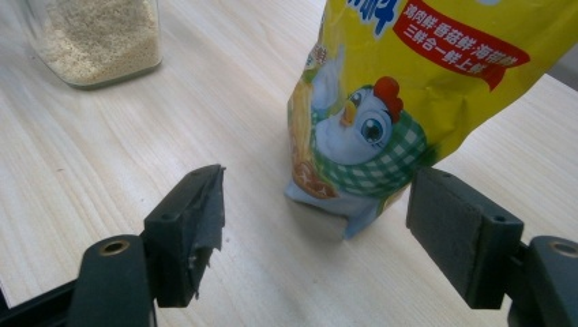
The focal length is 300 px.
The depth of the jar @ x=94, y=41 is 18.9 centimetres.
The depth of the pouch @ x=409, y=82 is 9.9 centimetres.
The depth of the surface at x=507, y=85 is 8.7 centimetres.
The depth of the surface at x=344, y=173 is 13.8 centimetres.
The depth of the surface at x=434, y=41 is 8.9 centimetres.
